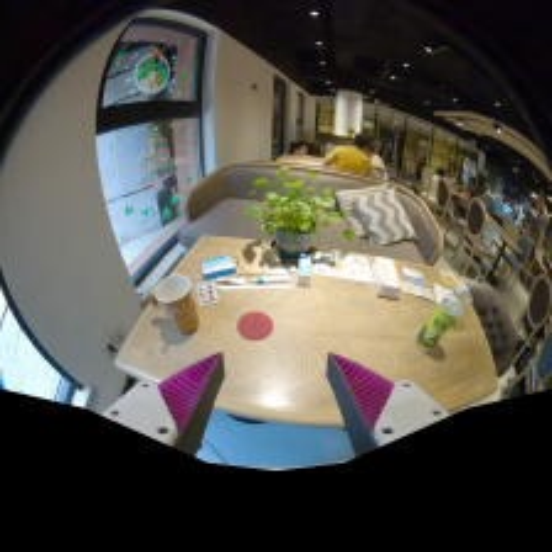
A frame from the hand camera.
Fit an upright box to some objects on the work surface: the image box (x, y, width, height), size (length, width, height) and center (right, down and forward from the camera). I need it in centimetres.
1. brown paper cup: [148, 276, 52, 59], [10.7, 9.2, 12.8], [-23.7, 7.6, 47.6] cm

